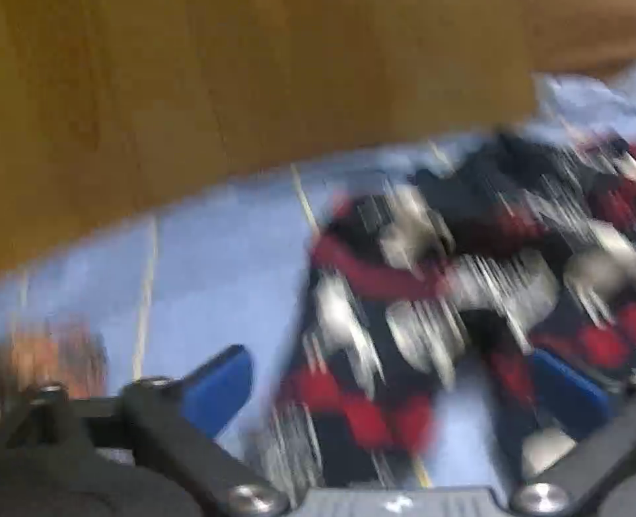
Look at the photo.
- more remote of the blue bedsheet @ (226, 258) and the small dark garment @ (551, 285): blue bedsheet
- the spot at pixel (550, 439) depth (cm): 21.1
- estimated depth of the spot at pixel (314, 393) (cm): 27.4
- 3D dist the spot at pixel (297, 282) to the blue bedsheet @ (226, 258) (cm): 7.6
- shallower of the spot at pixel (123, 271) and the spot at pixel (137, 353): spot at pixel (137, 353)
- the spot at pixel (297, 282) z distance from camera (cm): 36.9
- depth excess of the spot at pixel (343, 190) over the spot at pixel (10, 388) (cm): 23.0
